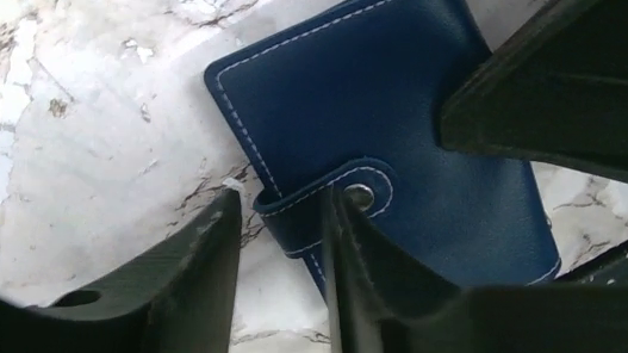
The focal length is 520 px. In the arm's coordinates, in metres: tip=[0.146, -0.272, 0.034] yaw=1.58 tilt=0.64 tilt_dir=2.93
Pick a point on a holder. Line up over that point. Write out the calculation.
Holder: pixel (373, 111)
Where the gripper would land: (283, 196)
Error right in the image: about 0.025 m
Error up in the image: about 0.026 m
Image right, in the arm's axes = (cos(yaw), sin(yaw)) = (cos(1.58), sin(1.58)) = (-0.009, 1.000)
Image up, in the arm's axes = (-sin(yaw), cos(yaw)) = (-1.000, -0.009)
Move = error right * image right + error up * image up = 0.025 * (-0.009, 1.000) + 0.026 * (-1.000, -0.009) = (-0.026, 0.025) m
New position = tip + move = (0.146, -0.272) + (-0.026, 0.025) = (0.120, -0.247) m
Distance to move = sqrt((-0.026)^2 + 0.025^2) = 0.036 m
Lined up to begin with (within 0.02 m)? 0.036 >= 0.02, so no
